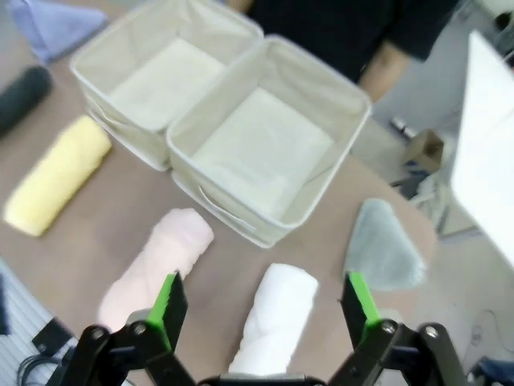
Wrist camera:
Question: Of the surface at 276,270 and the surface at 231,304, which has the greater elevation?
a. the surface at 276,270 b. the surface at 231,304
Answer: a. the surface at 276,270

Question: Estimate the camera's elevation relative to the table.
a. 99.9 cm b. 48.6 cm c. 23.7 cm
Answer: b. 48.6 cm

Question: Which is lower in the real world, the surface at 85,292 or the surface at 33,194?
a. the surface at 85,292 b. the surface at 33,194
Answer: a. the surface at 85,292

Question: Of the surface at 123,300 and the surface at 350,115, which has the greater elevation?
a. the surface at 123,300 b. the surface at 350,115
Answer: b. the surface at 350,115

